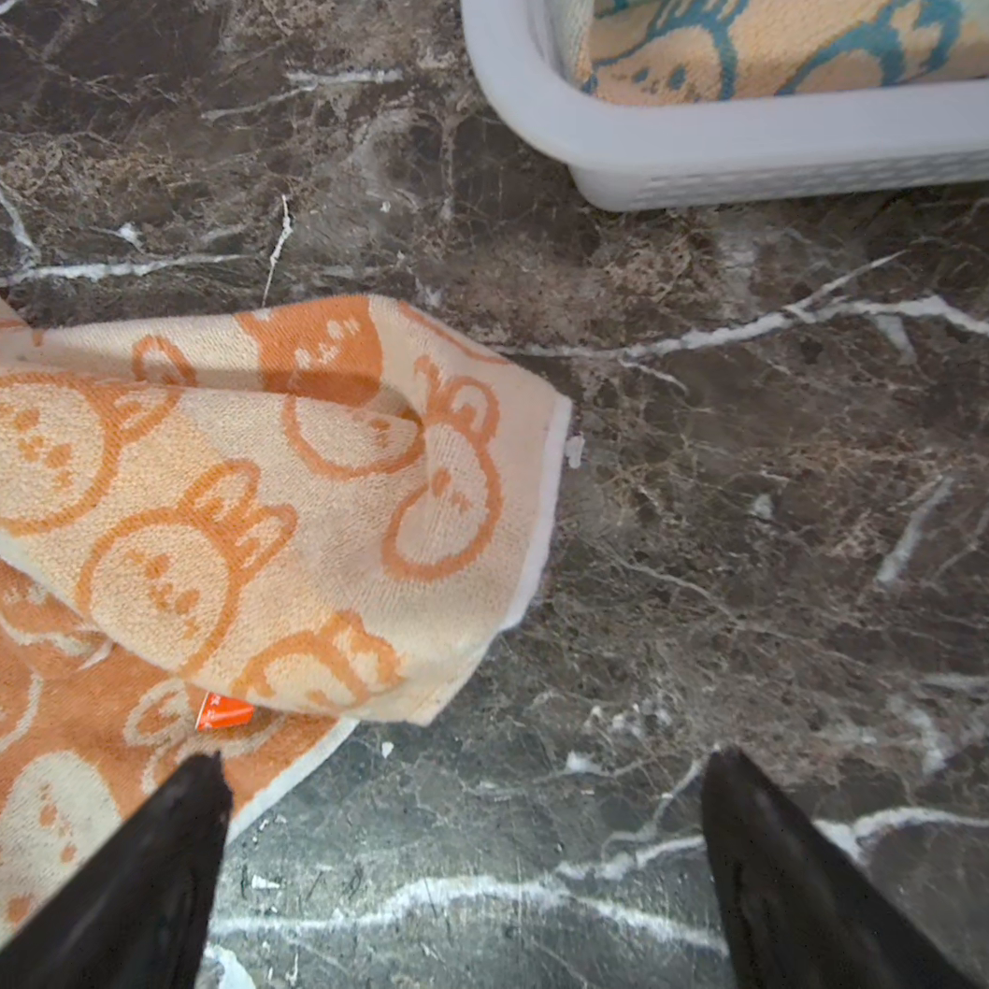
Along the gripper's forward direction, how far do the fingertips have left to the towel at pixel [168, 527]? Around 10.3 cm
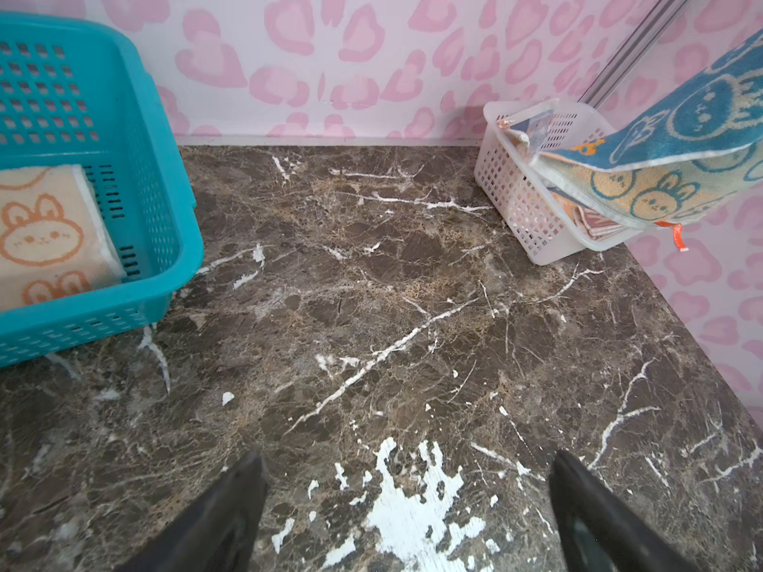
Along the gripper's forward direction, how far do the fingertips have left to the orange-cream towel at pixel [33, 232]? Around 19.7 cm
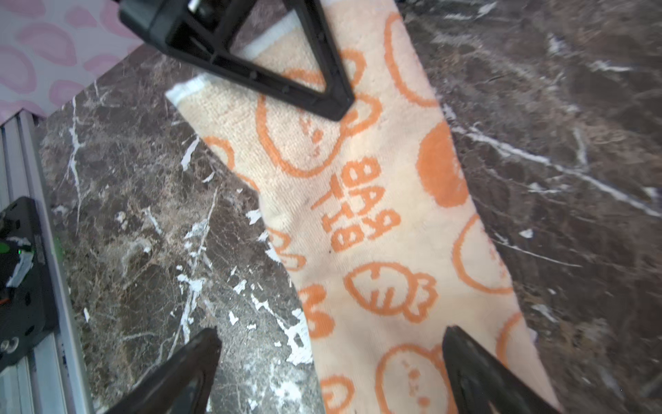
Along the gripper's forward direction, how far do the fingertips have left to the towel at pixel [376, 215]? Around 6.2 cm
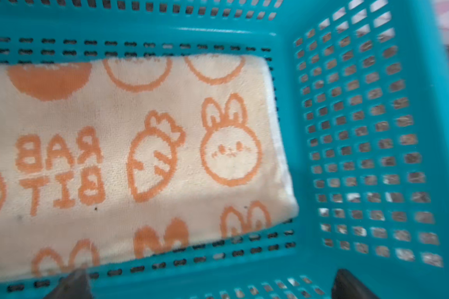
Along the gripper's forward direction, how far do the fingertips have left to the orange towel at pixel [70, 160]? Around 8.5 cm
